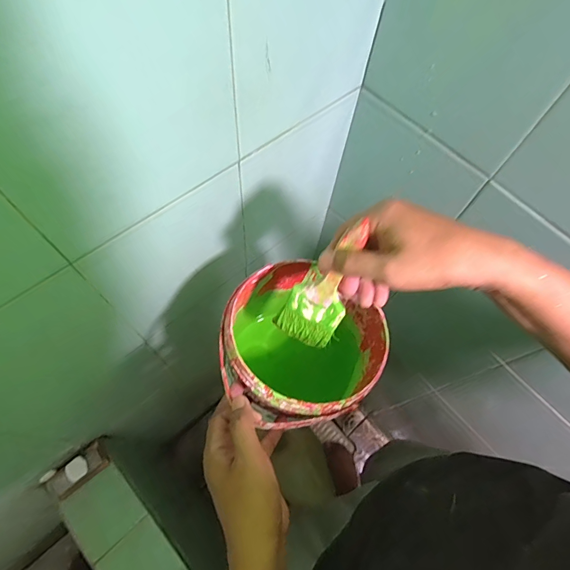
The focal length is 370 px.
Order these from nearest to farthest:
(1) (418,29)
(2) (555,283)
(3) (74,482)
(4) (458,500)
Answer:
(2) (555,283)
(4) (458,500)
(1) (418,29)
(3) (74,482)

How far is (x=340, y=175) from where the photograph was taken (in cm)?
61.3

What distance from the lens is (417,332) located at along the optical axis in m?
0.806

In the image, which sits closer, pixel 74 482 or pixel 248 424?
pixel 248 424

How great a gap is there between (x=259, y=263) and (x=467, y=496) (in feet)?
1.479

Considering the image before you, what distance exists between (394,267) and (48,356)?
93.3 centimetres

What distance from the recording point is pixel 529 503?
0.300 meters

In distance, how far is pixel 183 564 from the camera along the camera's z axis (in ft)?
2.215

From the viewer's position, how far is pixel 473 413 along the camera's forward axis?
78.3 cm

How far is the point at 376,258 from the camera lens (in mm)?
287

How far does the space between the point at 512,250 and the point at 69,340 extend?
0.996 meters

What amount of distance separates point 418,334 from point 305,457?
72.2cm

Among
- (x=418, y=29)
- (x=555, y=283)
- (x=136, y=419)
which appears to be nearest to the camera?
(x=555, y=283)

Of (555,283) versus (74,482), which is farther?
(74,482)

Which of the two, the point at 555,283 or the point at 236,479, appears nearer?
the point at 555,283

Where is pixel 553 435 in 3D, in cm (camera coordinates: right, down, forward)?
(49.8, 28.0, 68.4)

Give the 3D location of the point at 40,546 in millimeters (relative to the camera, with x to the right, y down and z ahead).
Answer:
(-760, 809, 1144)

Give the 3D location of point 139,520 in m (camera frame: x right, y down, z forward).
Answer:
(-0.270, 0.438, 0.687)

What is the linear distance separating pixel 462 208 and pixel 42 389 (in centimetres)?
96.8

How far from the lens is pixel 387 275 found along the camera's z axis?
0.284 metres

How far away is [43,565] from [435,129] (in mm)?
1602

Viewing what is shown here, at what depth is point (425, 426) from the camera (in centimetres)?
99.8

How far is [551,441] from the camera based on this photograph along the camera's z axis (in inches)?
27.20
